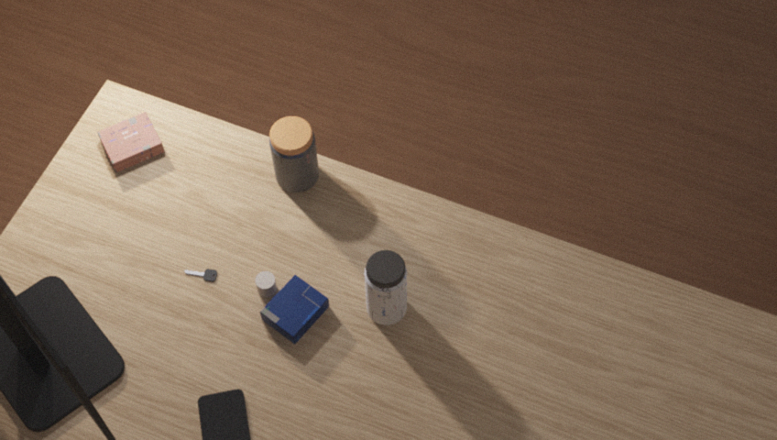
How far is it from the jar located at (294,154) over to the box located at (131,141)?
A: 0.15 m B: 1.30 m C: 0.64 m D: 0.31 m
D
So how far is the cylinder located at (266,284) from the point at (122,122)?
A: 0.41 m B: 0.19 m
A
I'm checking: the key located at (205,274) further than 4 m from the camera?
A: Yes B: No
B
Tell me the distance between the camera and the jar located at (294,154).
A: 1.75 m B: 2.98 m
A
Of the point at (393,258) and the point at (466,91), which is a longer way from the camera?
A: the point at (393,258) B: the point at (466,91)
B
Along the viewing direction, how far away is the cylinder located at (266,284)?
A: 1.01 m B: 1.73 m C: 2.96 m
B
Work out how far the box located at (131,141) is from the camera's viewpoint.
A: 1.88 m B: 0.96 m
A
